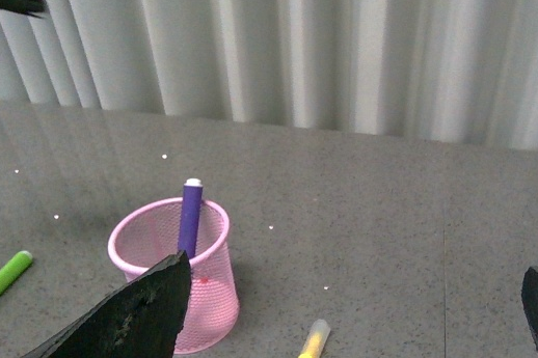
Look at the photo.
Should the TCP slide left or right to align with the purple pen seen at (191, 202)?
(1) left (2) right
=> 1
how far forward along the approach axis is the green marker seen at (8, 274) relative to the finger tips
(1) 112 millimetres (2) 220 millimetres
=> 2
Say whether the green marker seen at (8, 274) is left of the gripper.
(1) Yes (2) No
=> 1
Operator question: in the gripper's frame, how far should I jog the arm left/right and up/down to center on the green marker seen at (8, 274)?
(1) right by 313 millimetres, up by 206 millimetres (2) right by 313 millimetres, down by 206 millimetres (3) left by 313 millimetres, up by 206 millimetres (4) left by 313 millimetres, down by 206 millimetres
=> 4
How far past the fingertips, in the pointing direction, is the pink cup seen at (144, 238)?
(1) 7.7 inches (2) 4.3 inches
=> 1
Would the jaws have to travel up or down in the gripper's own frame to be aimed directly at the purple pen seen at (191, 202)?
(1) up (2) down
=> 2
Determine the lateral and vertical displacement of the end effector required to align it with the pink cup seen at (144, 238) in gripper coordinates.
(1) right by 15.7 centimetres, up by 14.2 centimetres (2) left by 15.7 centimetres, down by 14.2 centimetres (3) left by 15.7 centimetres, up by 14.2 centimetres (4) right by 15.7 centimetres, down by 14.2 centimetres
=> 2
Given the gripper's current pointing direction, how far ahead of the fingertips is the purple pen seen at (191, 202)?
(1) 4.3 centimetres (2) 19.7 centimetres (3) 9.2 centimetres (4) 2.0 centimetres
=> 2
